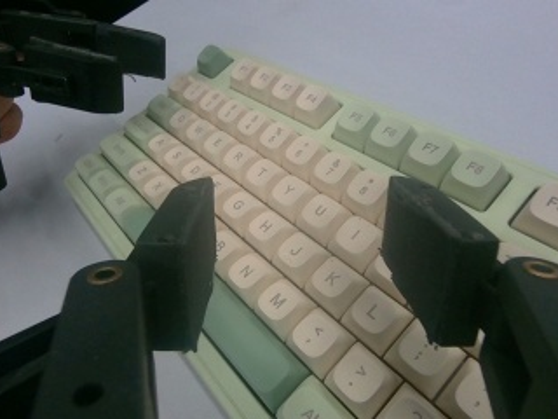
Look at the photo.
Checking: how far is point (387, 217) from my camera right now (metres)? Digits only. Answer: 0.101
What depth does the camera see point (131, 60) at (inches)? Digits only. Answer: 8.5
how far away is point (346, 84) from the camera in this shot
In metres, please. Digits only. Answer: 0.252
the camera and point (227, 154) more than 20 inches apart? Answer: Nope
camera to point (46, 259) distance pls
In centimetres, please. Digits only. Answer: 22.5
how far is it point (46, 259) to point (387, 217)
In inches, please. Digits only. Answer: 8.3
